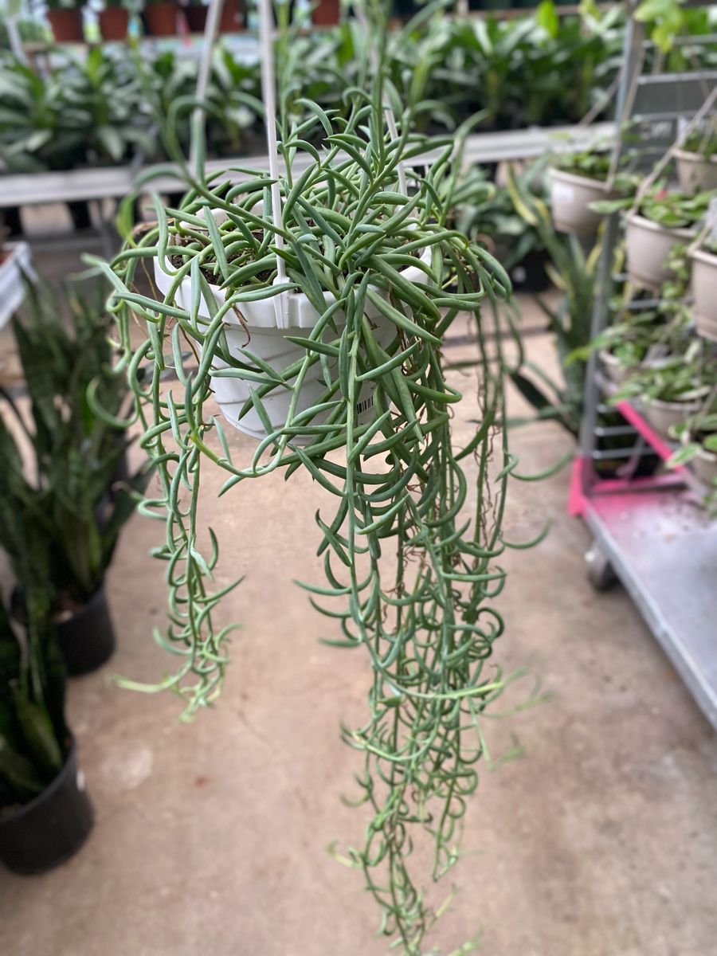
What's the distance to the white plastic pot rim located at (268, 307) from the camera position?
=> 0.78 meters
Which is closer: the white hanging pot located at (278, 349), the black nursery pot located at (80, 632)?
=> the white hanging pot
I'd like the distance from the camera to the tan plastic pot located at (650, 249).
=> 1.71 meters
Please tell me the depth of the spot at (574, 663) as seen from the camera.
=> 1.93 meters
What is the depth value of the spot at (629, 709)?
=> 1.83 meters
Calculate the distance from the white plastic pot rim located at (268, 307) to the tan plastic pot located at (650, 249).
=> 1.10 meters
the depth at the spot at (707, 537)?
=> 2.00 meters
